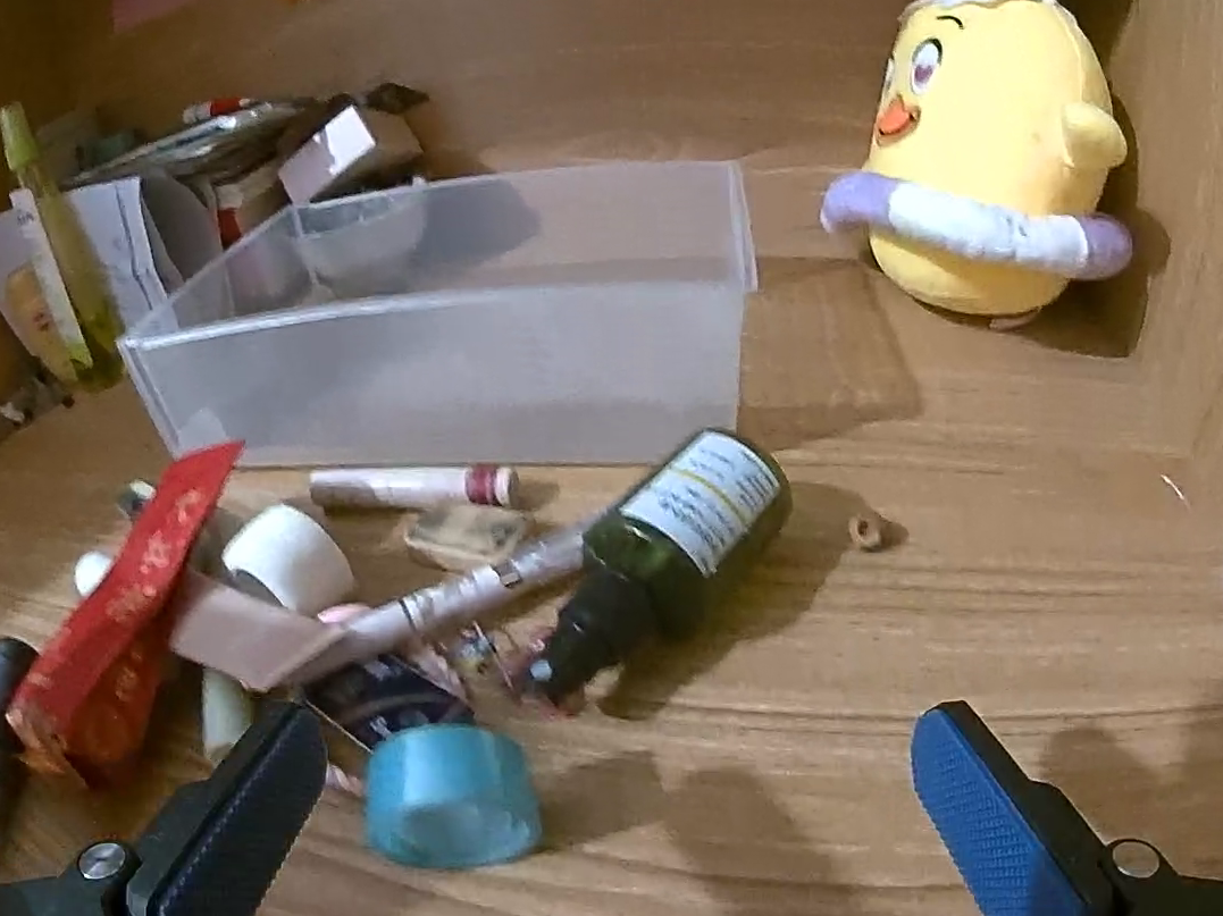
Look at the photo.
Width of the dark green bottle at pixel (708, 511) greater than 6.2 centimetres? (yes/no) No
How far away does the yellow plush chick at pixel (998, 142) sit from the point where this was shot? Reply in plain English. Approximately 24.1 centimetres.
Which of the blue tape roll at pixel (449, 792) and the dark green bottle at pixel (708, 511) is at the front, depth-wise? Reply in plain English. Pretty sure it's the blue tape roll.
